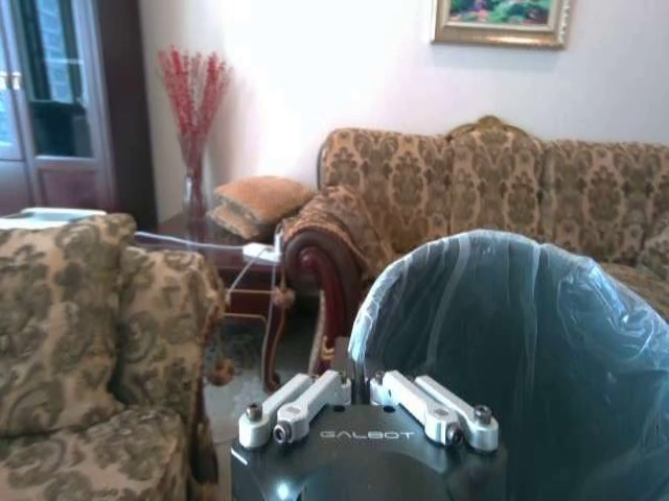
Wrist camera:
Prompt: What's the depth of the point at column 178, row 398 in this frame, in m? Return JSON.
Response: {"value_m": 0.849}

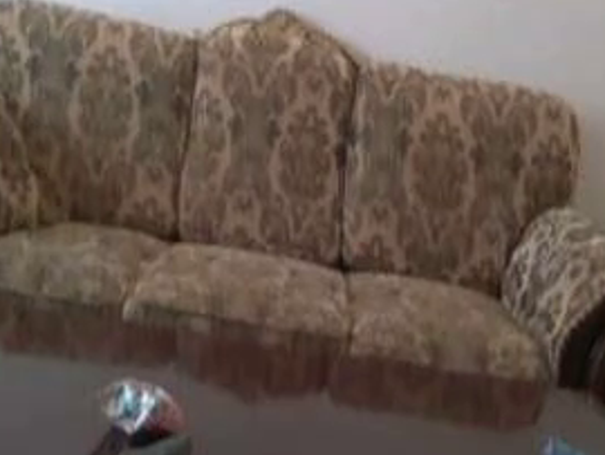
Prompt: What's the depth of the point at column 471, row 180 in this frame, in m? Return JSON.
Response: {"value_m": 2.355}

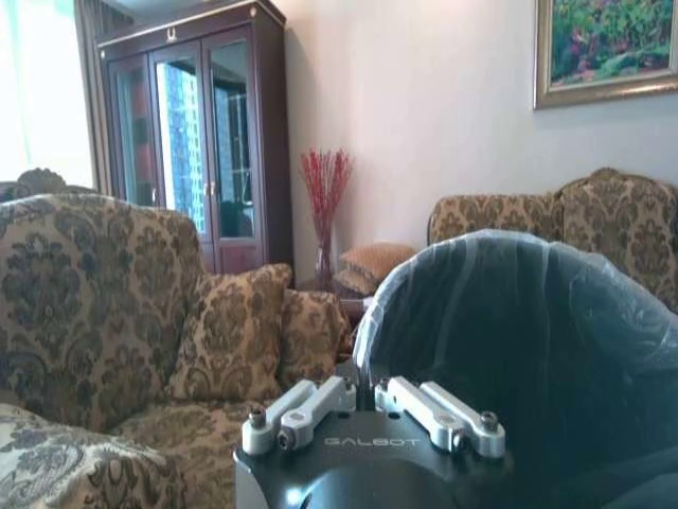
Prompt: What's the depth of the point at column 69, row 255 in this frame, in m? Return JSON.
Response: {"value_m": 1.032}

